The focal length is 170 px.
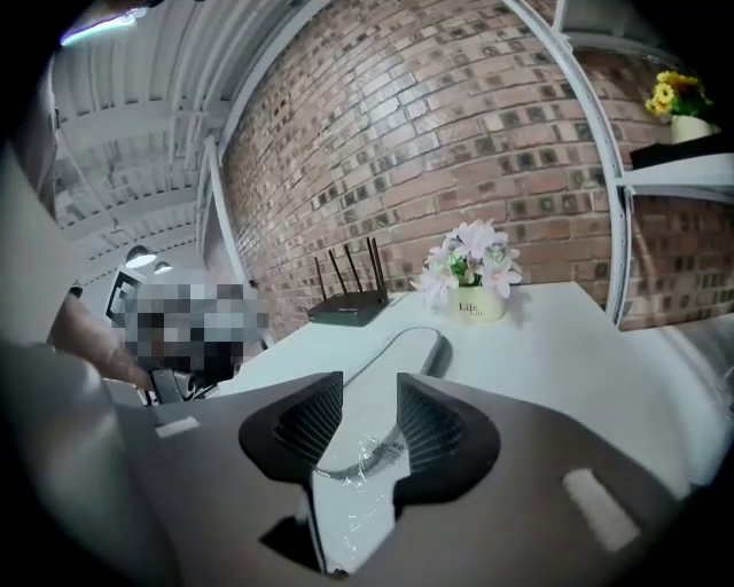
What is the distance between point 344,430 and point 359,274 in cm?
60.0

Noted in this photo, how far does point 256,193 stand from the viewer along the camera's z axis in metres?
1.03

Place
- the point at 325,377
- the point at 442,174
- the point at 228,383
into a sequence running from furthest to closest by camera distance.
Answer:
the point at 442,174, the point at 228,383, the point at 325,377

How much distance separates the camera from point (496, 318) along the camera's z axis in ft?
0.99

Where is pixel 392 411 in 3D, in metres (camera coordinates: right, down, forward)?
(0.031, 0.166, 0.200)

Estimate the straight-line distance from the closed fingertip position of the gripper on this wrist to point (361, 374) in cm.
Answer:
20.8

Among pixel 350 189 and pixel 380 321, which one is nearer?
pixel 380 321

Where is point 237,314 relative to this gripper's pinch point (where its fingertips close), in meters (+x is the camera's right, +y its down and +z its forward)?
(-0.122, -0.025, 0.039)

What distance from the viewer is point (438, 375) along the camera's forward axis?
23.5cm

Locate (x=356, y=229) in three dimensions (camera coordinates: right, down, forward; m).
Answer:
(-0.052, -0.224, 0.665)

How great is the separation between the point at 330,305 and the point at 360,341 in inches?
8.59

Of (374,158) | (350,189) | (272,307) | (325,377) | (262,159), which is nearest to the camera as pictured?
(325,377)

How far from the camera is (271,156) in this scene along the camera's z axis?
0.81 meters

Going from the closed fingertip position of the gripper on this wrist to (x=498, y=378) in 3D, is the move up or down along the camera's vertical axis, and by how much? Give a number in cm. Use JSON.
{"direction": "down", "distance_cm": 7.4}

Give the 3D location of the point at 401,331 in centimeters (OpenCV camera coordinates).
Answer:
(7.5, 10.5, 38.5)

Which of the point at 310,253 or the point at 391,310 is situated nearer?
the point at 391,310

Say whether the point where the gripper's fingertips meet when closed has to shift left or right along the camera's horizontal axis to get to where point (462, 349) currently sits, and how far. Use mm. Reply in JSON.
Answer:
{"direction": "right", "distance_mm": 169}

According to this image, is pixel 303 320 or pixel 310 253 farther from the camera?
pixel 303 320

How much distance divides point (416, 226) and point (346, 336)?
39.3cm

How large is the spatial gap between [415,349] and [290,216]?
922mm

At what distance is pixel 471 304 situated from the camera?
0.32 metres

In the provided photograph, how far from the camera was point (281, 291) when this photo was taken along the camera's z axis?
1260mm

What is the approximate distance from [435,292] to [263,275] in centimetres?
151.5

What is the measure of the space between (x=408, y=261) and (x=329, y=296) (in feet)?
1.63

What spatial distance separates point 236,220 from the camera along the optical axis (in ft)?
4.61

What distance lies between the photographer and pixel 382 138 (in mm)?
468

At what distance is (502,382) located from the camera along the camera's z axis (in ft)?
0.59
